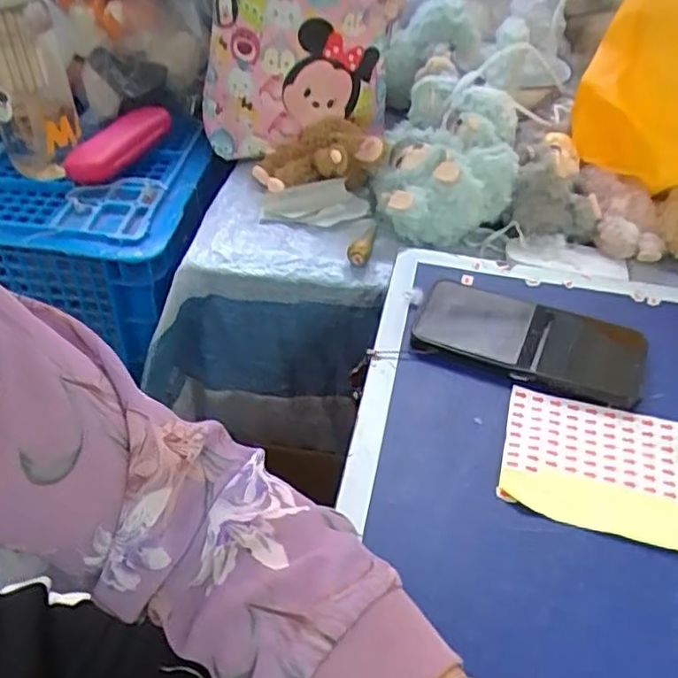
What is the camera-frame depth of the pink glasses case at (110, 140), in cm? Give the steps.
Edges: (70, 179), (168, 111)
True size parallel to the image plane ≈ 12.5 cm
Size in pixels = √((168 − 70)² + (179 − 111)²) = 119 px
Focal length ≈ 660 px
Depth = focal length × true size ÷ size in pixels = 660 × 12.5 ÷ 119 = 69.3 cm
